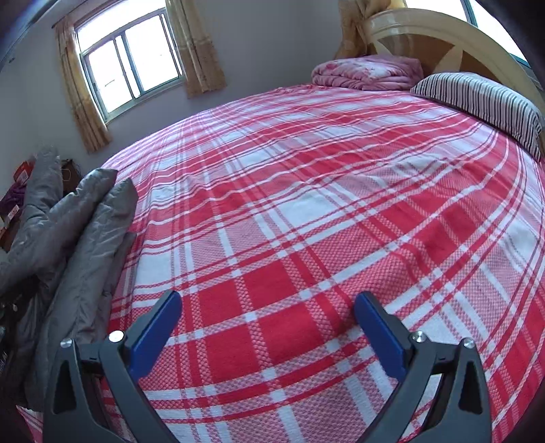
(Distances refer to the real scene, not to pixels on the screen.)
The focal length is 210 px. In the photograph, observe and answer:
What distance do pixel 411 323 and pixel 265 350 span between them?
8.8cm

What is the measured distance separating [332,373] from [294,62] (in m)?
2.354

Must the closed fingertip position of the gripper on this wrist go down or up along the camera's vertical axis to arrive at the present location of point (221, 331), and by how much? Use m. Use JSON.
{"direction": "down", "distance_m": 0.028}

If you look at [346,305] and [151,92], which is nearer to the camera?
[346,305]

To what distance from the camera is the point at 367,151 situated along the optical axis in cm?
24.3

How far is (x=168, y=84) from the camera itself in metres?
1.484

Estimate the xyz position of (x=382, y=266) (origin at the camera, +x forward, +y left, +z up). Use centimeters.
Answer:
(12.3, -7.8, -2.2)

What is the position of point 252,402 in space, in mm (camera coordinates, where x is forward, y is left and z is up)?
(87, 8, -92)

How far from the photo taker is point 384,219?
15.1cm

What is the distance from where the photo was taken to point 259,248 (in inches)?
6.69

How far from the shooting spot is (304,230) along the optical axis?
0.561 ft

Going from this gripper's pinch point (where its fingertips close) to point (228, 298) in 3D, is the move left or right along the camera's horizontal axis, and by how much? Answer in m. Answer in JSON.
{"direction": "left", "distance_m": 0.028}

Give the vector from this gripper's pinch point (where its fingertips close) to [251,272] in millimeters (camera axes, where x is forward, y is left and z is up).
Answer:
(25, 12, 8)

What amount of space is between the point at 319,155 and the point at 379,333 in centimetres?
24.0

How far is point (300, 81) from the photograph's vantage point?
1.724 m

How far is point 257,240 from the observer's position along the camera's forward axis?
179mm

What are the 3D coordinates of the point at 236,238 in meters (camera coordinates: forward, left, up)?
(0.186, 0.026, -0.004)

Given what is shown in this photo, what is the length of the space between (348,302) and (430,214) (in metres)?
0.110

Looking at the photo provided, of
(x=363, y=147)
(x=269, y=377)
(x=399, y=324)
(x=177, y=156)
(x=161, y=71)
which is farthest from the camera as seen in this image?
(x=161, y=71)

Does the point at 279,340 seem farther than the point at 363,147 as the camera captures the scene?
No

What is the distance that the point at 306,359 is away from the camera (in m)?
0.100

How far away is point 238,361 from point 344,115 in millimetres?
479

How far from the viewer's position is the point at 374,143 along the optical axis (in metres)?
0.256

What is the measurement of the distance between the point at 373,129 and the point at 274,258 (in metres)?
0.308

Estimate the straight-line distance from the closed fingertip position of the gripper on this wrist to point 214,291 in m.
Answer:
0.046

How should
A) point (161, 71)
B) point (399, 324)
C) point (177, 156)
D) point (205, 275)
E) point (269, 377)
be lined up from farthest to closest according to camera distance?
point (161, 71)
point (177, 156)
point (205, 275)
point (269, 377)
point (399, 324)
